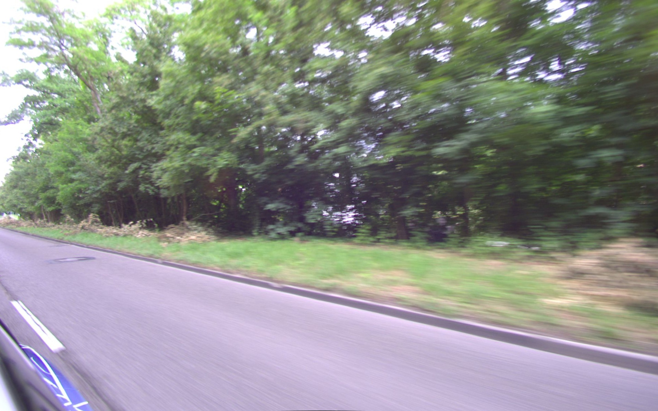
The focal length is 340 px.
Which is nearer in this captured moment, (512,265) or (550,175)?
(512,265)

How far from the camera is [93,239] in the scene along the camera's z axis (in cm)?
1549

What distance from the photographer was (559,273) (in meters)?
5.14

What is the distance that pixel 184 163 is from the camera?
1085 centimetres

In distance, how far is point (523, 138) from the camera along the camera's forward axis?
6681 millimetres

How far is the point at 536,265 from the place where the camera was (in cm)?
558

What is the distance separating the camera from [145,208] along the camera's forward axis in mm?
24031

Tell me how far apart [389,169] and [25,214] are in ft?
188

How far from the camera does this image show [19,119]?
3016 cm

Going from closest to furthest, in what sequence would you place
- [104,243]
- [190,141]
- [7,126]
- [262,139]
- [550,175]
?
[550,175], [190,141], [262,139], [104,243], [7,126]

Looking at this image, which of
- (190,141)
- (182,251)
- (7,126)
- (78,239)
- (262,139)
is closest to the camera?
(182,251)

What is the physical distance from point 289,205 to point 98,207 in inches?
633

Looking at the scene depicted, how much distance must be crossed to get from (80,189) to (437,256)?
24109 millimetres

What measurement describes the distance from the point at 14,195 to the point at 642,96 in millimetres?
61299

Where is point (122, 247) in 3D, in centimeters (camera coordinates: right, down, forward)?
(-734, 151, 1248)

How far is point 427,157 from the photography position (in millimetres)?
7848

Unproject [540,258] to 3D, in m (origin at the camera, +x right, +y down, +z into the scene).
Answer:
(4.28, 1.04, 6.77)

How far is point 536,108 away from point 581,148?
1614mm

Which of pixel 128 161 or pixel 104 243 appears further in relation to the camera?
pixel 128 161

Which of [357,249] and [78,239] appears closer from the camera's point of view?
[357,249]

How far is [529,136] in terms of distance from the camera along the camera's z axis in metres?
6.64

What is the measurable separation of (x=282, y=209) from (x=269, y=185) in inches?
54.4

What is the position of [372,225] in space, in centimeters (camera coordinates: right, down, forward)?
(160, 67, 1128)
